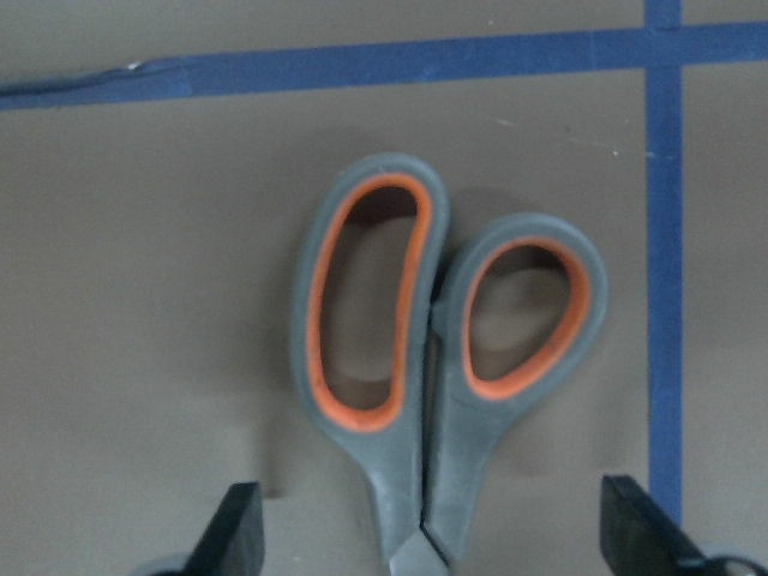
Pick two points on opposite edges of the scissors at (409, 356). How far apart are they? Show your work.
Physical span ≈ 6.7 cm
Edges: (294, 286), (514, 420)
Span in pixels = sqrt((514 - 294)^2 + (420 - 286)^2) = 258 px
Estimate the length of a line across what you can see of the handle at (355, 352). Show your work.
Physical span ≈ 3.5 cm
Edges: (290, 346), (423, 359)
Span in pixels = sqrt((423 - 290)^2 + (359 - 346)^2) = 134 px
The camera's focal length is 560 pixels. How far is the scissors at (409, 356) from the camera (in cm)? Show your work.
Distance from the camera = focal length * physical span / span in pixels = 560 * 6.7 / 258 = 14.5 cm
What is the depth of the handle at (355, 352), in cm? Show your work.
Distance from the camera = focal length * physical span / span in pixels = 560 * 3.5 / 134 = 14.6 cm
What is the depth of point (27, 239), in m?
0.138
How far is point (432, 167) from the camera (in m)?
0.143
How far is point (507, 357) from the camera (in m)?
0.151
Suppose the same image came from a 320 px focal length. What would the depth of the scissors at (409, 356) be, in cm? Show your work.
Distance from the camera = focal length * physical span / span in pixels = 320 * 6.7 / 258 = 8.3 cm
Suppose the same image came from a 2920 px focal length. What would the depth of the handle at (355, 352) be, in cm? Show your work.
Distance from the camera = focal length * physical span / span in pixels = 2920 * 3.5 / 134 = 76.3 cm
